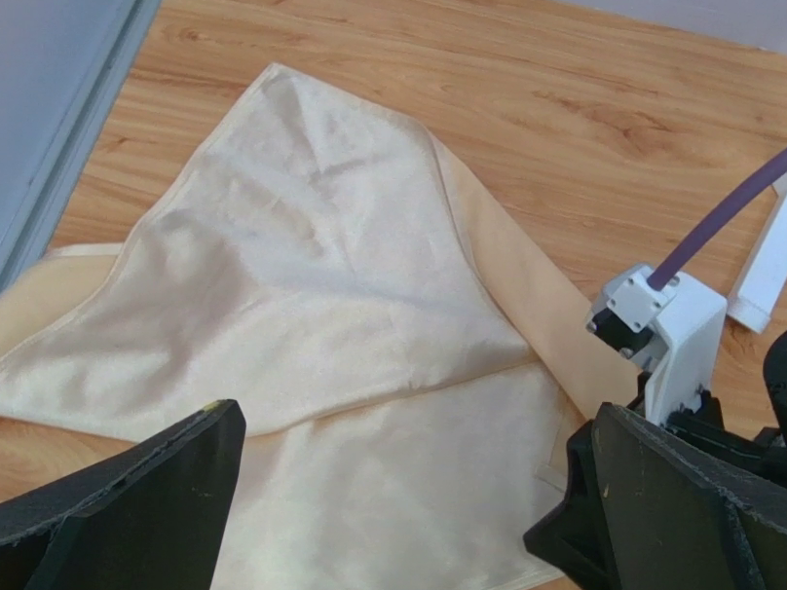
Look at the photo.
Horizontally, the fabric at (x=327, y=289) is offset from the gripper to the left.
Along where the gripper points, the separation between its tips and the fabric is 23.8 centimeters.
